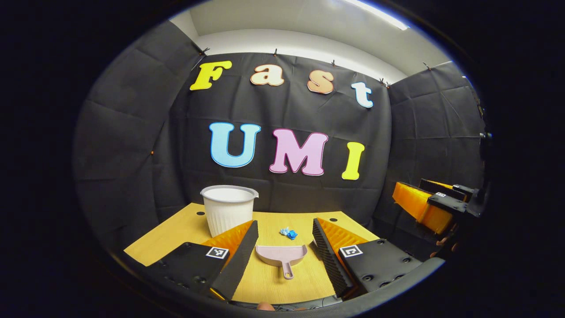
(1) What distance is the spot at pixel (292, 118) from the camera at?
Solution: 94.5 cm
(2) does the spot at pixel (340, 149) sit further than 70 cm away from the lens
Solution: yes
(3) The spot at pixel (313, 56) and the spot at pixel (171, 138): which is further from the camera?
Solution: the spot at pixel (313, 56)
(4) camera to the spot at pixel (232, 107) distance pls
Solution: 92.3 cm
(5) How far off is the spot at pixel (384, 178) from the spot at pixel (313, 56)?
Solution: 154.0 cm
